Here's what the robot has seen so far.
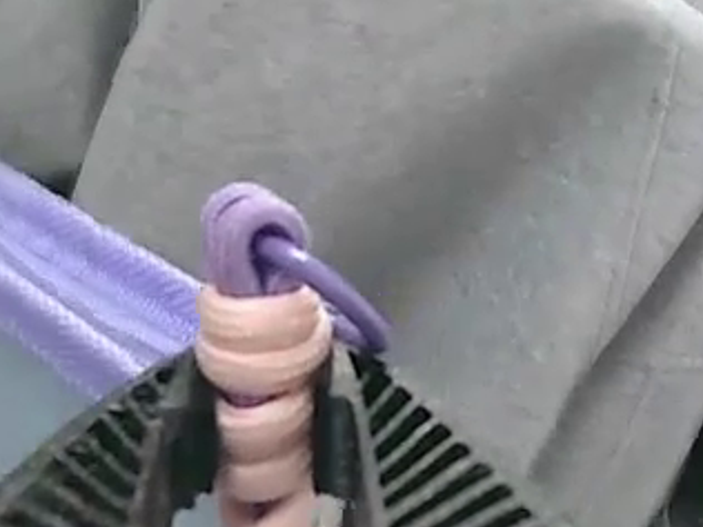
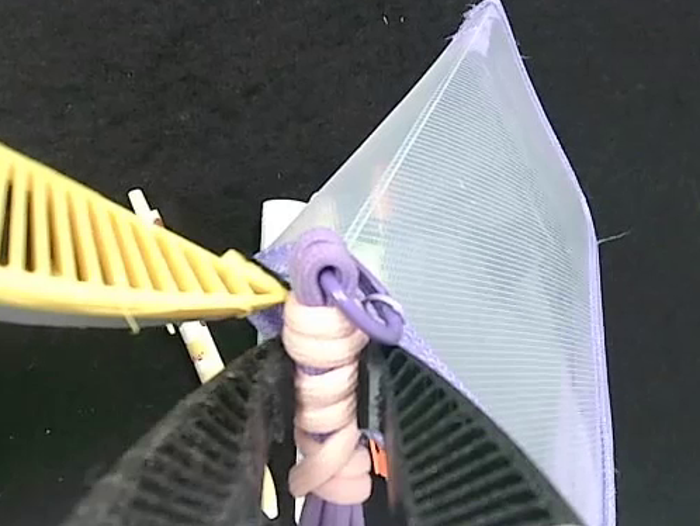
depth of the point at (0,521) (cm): 24.4
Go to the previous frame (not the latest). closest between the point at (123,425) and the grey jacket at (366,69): point at (123,425)
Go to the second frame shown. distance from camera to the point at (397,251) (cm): 26.2
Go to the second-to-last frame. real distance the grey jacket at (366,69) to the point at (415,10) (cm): 3.8
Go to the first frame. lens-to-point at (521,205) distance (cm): 50.0
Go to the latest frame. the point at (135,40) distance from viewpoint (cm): 27.9
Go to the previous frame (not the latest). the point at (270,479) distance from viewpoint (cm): 12.6
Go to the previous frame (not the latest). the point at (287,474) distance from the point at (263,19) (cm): 39.4
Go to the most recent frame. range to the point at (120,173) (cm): 27.1
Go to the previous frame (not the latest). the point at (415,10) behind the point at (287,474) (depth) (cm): 34.2
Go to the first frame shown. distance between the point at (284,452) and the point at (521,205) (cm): 38.9
